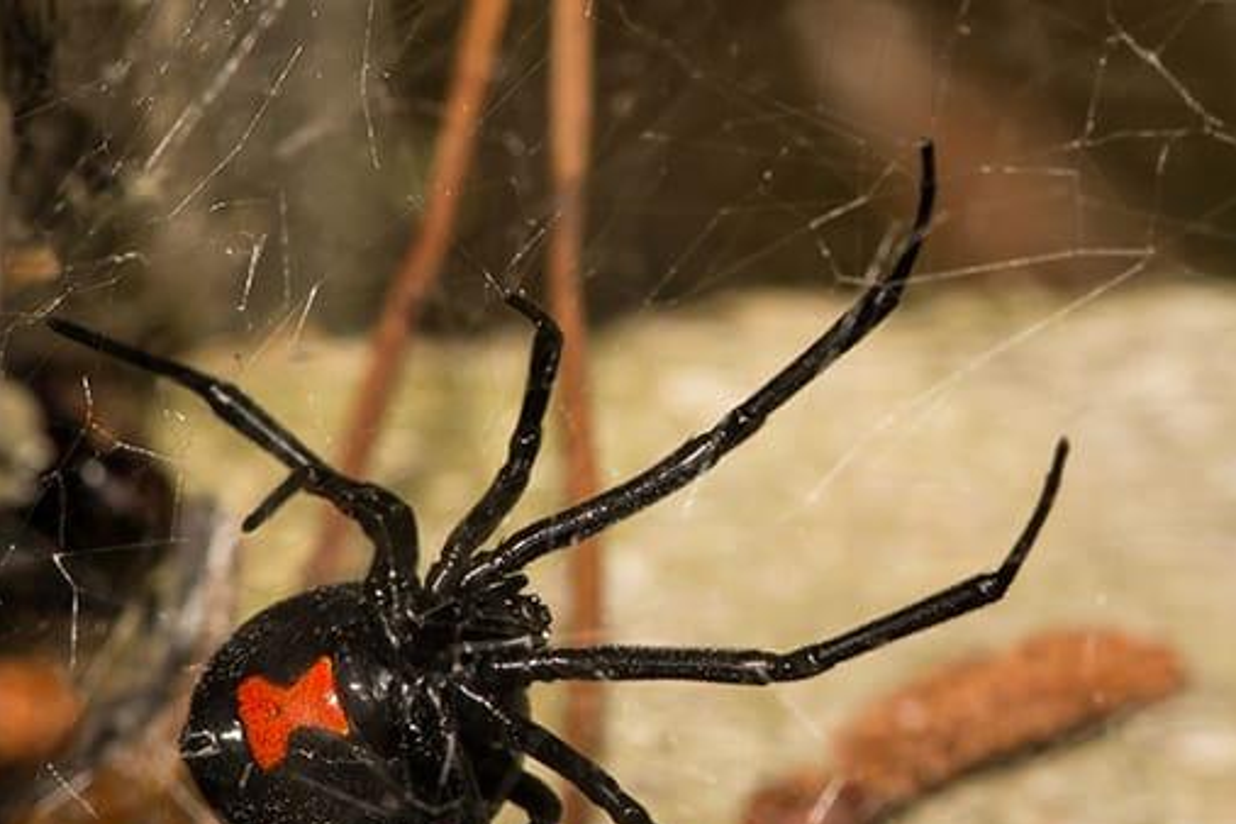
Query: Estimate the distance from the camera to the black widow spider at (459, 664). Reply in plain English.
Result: Roughly 0.107 m from the viewpoint.
